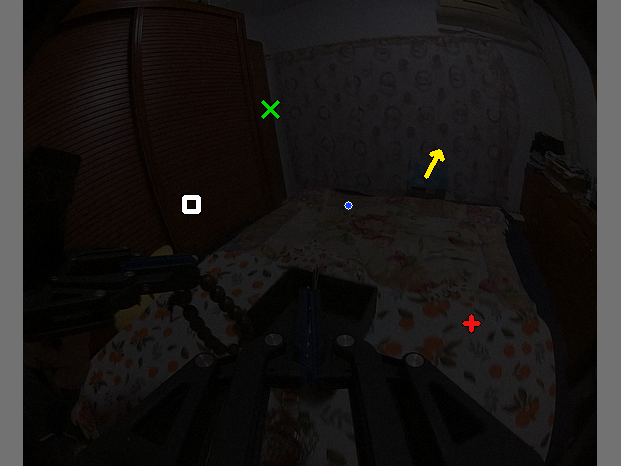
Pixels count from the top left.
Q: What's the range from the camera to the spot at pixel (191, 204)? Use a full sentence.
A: The spot at pixel (191, 204) is at a depth of 3.0 ft.
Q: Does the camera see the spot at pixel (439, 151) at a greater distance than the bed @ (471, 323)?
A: yep
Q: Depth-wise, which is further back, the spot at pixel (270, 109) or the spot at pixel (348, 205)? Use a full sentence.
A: Of the spot at pixel (270, 109) and the spot at pixel (348, 205), the more distant from the viewpoint is the spot at pixel (270, 109).
